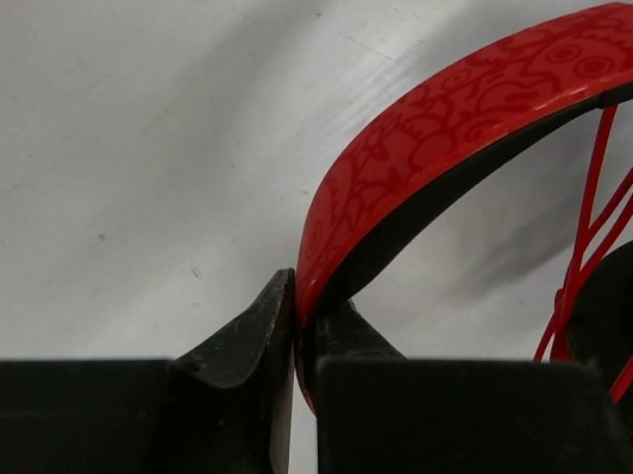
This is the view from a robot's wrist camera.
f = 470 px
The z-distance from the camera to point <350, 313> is 10.7 centimetres.
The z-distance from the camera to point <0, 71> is 17.7 centimetres.
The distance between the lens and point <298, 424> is 11.4 centimetres.
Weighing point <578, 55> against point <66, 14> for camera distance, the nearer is point <578, 55>.
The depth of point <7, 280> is 22.0 centimetres.
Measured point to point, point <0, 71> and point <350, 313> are 16.6 centimetres apart.
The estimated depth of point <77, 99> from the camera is 18.5 centimetres.
